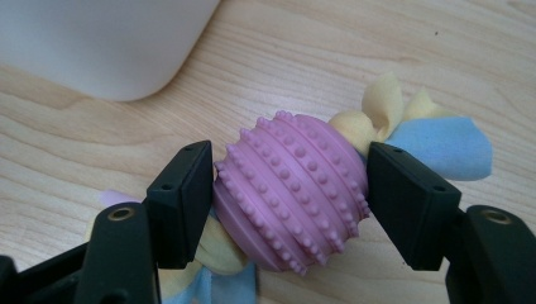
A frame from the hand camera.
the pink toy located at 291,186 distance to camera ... 81 millimeters
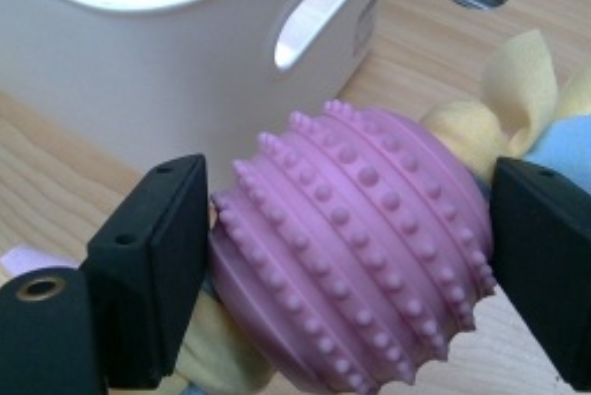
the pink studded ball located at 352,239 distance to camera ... 80 millimeters
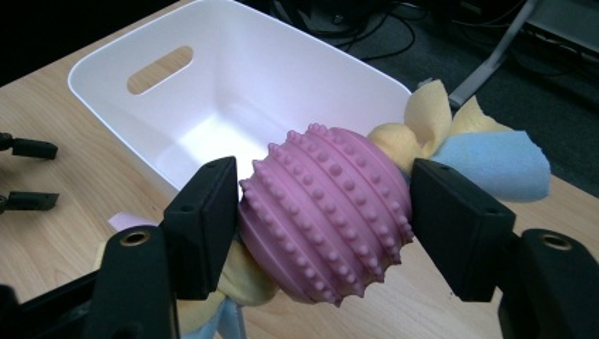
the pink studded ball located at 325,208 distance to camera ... 81 millimeters
